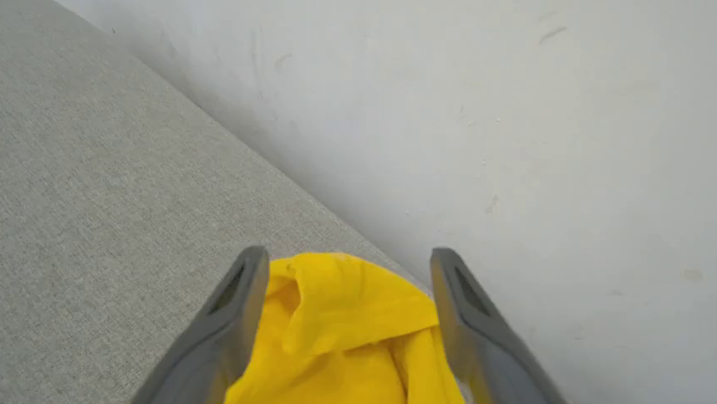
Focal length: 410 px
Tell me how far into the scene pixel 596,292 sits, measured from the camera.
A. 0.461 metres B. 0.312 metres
B
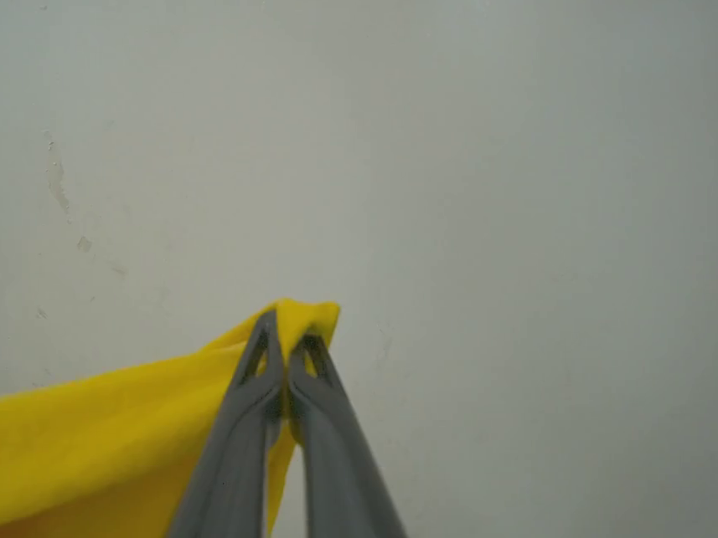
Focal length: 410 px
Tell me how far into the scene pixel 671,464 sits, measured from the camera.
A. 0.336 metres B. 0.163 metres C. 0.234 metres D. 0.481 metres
D
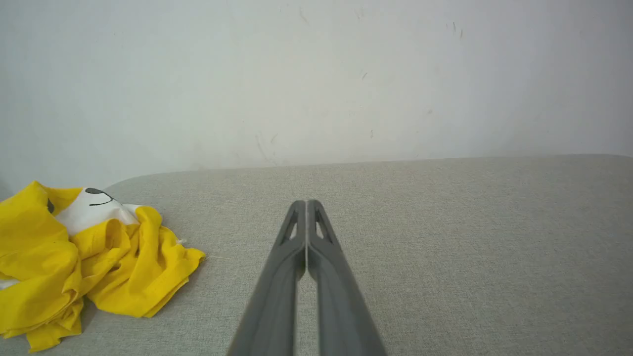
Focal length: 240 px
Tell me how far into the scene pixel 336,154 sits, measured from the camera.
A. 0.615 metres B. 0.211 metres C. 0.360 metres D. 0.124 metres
A
